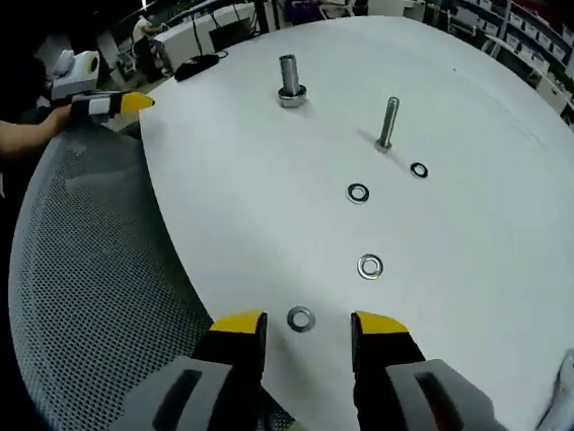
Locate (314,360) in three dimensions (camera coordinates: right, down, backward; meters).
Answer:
(0.017, 0.098, -0.119)

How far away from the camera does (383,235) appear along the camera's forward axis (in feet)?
0.49

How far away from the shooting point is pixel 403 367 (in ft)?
0.18

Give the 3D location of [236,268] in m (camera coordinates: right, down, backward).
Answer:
(-0.039, 0.040, -0.157)

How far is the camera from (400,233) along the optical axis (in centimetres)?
14.9

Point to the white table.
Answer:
(490,221)

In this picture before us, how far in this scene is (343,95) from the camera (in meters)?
0.24

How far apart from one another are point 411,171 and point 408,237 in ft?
0.22

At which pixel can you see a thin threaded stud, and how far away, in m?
(387, 124), 0.163 m

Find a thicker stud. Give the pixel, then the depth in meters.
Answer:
[289, 79], 0.209 meters

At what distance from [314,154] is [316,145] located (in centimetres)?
1.2

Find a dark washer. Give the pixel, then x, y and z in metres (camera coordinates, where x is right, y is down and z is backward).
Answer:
[419,169], at (0.124, -0.044, -0.172)

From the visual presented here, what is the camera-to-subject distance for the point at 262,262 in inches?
6.18

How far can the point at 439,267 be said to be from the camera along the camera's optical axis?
13.1 centimetres

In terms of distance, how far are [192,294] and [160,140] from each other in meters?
0.23

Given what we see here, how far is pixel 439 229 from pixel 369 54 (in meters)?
0.36

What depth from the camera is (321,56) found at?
0.31 meters

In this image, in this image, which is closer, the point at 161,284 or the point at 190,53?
the point at 161,284

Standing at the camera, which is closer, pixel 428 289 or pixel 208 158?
pixel 428 289

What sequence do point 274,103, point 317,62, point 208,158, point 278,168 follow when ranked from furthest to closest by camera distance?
1. point 317,62
2. point 274,103
3. point 208,158
4. point 278,168

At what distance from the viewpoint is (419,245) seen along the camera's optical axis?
0.14m

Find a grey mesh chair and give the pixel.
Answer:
(94, 282)
